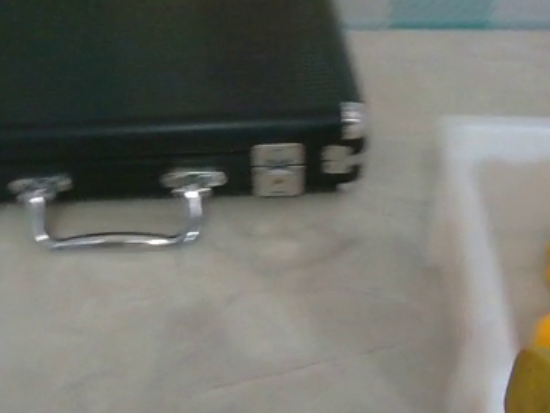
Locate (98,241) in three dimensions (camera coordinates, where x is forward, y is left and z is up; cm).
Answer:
(34.7, 10.5, -2.1)

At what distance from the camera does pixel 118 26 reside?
40.6cm

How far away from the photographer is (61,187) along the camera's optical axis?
0.352 m

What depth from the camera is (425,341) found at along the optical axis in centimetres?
31.3

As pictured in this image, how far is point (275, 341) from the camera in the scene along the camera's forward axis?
1.023 ft

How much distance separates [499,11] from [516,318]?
1.049ft

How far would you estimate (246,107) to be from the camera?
341mm

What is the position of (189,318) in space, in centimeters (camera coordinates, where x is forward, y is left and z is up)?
(32.0, 4.7, -6.0)

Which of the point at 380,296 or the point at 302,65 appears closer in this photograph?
the point at 380,296

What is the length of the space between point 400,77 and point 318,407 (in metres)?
0.278

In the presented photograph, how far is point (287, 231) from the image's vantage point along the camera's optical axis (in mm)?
362

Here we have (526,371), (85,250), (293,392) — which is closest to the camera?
(526,371)

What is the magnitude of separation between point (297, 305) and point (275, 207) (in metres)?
0.073

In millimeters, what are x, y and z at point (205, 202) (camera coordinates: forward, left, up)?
(379, 45, 3)

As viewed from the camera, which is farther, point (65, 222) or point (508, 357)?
point (65, 222)

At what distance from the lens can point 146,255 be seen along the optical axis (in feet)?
1.147

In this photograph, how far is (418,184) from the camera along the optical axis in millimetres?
390

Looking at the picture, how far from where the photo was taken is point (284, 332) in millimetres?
315

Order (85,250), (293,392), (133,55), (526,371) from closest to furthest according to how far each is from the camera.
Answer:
(526,371) < (293,392) < (85,250) < (133,55)

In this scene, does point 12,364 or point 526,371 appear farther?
point 12,364

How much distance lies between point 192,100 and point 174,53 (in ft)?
0.178

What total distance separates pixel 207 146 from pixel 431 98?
196mm

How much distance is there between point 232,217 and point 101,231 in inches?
3.23
